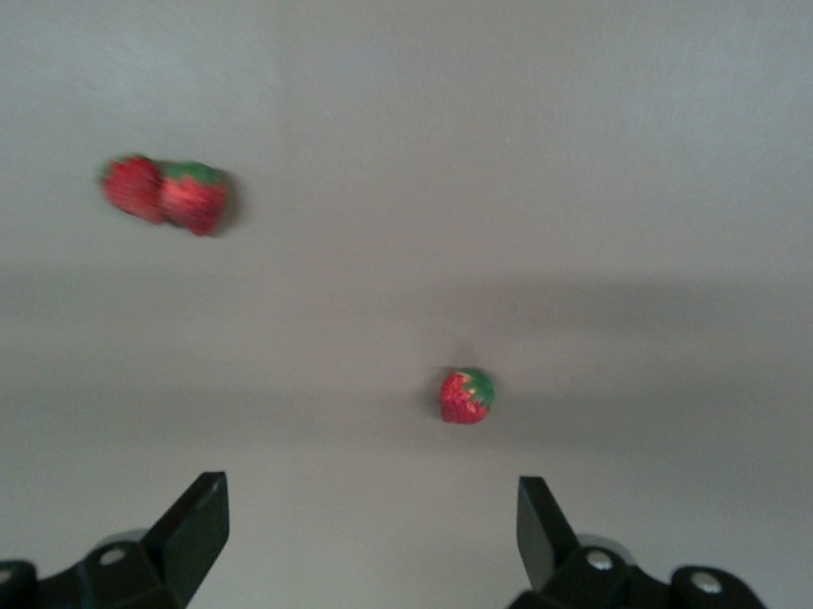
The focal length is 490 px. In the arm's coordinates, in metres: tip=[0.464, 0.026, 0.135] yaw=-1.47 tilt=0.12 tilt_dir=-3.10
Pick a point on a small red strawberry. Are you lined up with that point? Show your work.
Small red strawberry: at (466, 390)
Going straight down, the gripper lands at: (391, 351)
Offset right in the picture: about 0.044 m
Offset up in the picture: about -0.018 m
Picture right, in the arm's axes = (cos(yaw), sin(yaw)) = (cos(-1.47), sin(-1.47)) = (0.101, -0.995)
Picture up, in the arm's axes = (-sin(yaw), cos(yaw)) = (0.995, 0.101)
Move = offset right * picture right + offset up * picture up = 0.044 * (0.101, -0.995) + (-0.018) * (0.995, 0.101) = (-0.013, -0.046) m
New position = tip + move = (0.464, 0.026) + (-0.013, -0.046) = (0.451, -0.020) m
Distance to move = sqrt((-0.013)^2 + (-0.046)^2) = 0.048 m
Lined up (within 0.02 m)? 0.048 >= 0.02, so no
